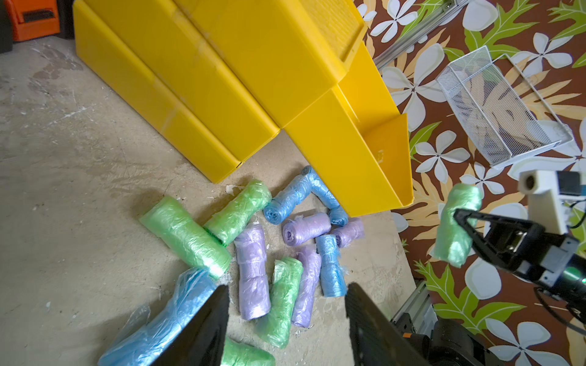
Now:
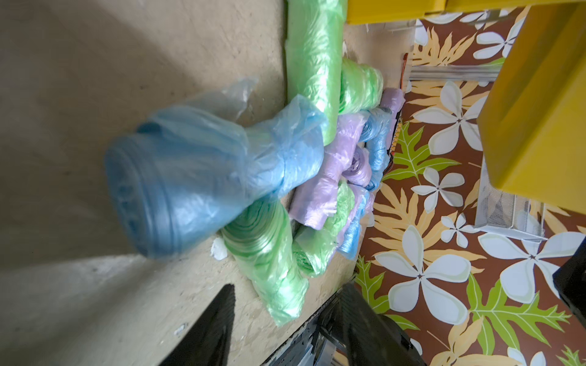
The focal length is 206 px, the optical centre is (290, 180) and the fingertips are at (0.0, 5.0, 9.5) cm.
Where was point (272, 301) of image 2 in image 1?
out of view
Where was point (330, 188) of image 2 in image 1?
[255, 285]
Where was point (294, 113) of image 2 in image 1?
[176, 290]
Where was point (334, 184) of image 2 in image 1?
[257, 279]
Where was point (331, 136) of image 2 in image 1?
[227, 261]
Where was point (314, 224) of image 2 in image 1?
[259, 313]
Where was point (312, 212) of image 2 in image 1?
[248, 309]
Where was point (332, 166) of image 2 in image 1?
[249, 269]
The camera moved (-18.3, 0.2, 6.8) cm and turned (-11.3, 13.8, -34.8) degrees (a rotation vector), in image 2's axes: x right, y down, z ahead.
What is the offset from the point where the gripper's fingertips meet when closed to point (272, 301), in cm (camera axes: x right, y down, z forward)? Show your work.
In image 1: out of view, so can't triangulate
Depth by eye ≈ 14.3 cm
Right of the camera ≈ -1.3 cm
Down from the camera ≈ 7.9 cm
Offset = (right, down, depth) - fingertips = (-1.3, 7.9, 14.3) - (0.0, 5.0, 9.5) = (-1.3, 2.9, 4.8) cm
Between the fingers? no
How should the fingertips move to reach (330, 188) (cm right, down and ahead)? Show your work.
In image 1: (255, 285)
Lens distortion: small
Without the rotation = (255, 285) rotated by (11.3, -13.8, 34.8) degrees = (162, 194)
Shift in x = 162 - 330 = -168 px
Pixels from centre = 162 - 290 = -128 px
Depth = (focal length · move right - pixels from centre · move ahead) / shift = (206 · (-18.3) - (-128) · 6.8) / (-168) = (-3769.8 - (-870.4)) / (-168) = -2899.4 / (-168) = 17.3 cm
Right of the camera = (x - centre x) · depth / focal length = (330 - 290) · 17.3 / 206 = 3.4 cm
Down from the camera = (y - centre y) · depth / focal length = (188 - 180) · 17.3 / 206 = 0.7 cm
Offset = (right, down, depth) - fingertips = (3.4, 0.7, 17.3) - (0.0, 5.0, 9.5) = (3.4, -4.3, 7.8) cm
Between the fingers? no
